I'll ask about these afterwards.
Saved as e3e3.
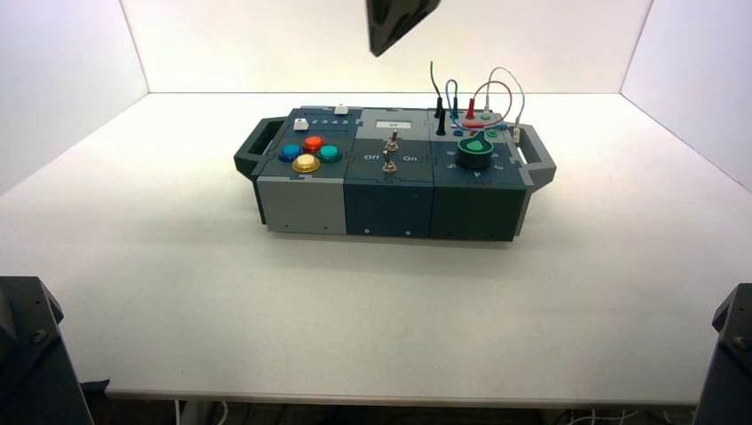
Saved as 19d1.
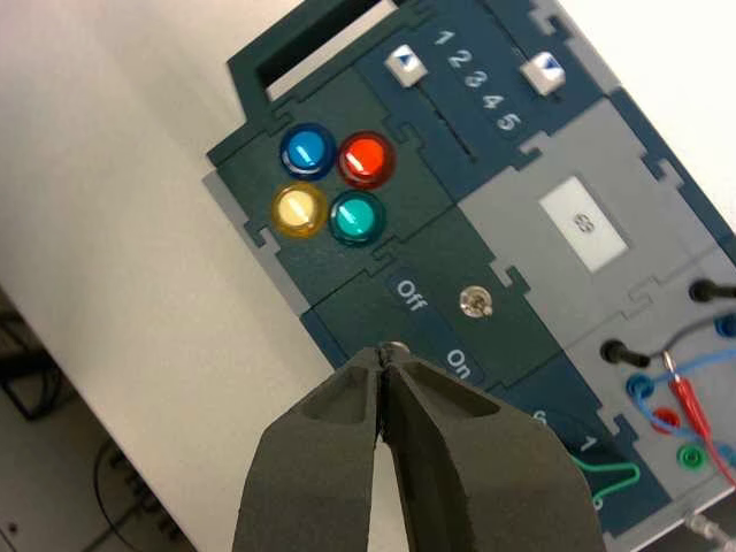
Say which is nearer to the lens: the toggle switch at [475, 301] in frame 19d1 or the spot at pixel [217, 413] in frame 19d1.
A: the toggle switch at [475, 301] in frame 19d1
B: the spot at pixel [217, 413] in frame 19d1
A

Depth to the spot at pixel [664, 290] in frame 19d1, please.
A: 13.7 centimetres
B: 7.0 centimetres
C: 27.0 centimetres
C

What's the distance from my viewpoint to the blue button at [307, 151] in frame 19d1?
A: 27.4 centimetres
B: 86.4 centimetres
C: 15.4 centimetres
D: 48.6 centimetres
A

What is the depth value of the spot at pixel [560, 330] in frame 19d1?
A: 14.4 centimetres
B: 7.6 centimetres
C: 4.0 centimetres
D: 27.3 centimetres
D

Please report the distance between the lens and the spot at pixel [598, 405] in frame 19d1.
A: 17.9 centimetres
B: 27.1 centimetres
B

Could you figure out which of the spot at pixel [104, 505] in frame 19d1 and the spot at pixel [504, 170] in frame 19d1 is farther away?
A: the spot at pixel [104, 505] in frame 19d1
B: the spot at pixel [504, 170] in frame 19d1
A

